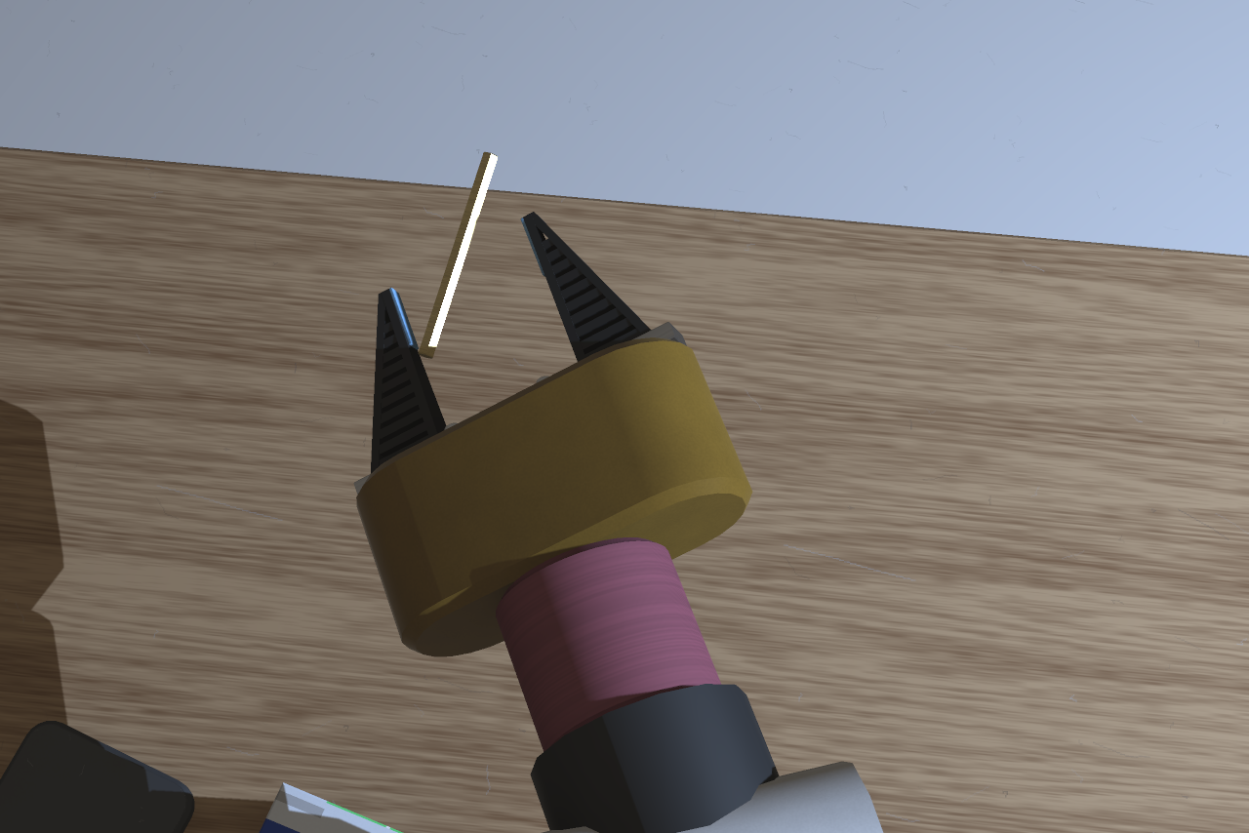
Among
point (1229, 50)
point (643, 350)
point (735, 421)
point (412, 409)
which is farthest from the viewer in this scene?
point (1229, 50)

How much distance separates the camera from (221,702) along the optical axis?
2.612ft

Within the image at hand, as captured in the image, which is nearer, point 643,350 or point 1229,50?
point 643,350

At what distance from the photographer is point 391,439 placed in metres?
0.690

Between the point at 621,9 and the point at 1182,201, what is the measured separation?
1.580 ft

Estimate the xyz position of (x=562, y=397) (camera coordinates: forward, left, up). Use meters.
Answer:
(0.649, 0.019, 0.006)

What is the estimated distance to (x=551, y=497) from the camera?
64.0cm

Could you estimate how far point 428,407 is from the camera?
0.689 m

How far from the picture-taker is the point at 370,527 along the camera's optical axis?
0.669m

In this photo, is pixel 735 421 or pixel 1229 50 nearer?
pixel 735 421

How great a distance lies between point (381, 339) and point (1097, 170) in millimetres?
1070

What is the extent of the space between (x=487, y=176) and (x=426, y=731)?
22.0 centimetres

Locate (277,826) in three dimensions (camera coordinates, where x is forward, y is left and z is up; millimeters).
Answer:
(739, 124, -147)

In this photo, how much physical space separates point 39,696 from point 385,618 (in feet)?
0.447

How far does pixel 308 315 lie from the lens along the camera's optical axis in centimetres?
85.5

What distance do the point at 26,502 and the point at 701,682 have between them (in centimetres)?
33.5

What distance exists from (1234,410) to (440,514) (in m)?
0.357

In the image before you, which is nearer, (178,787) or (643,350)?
(643,350)

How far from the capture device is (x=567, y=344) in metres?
0.849

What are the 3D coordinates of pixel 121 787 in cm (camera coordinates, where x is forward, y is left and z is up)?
(77.6, 18.9, -13.9)

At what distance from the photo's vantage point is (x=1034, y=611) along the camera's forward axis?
2.645 feet

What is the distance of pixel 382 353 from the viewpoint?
70.2 cm

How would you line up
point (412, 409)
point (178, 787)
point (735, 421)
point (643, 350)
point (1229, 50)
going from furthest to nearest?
1. point (1229, 50)
2. point (735, 421)
3. point (178, 787)
4. point (412, 409)
5. point (643, 350)
